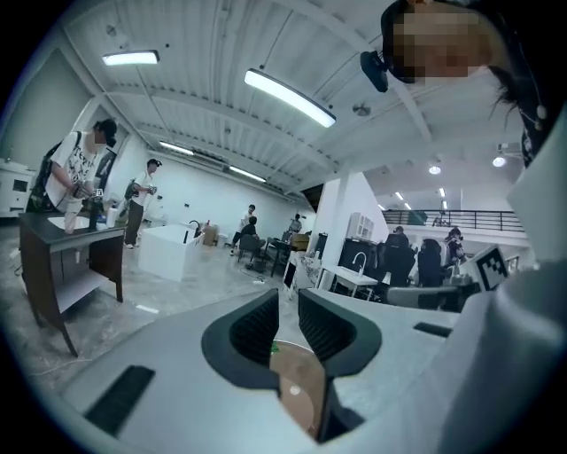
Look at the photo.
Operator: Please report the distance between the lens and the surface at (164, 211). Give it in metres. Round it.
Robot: The depth is 3.5 m.
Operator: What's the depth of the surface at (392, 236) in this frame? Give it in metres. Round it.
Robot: 1.5 m.
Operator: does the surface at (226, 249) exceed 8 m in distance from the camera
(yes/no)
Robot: no
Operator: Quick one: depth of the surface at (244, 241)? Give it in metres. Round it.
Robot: About 3.2 m from the camera.
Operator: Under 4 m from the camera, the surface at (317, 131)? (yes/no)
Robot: yes
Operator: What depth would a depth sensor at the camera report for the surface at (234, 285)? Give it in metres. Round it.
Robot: Maybe 2.0 m.
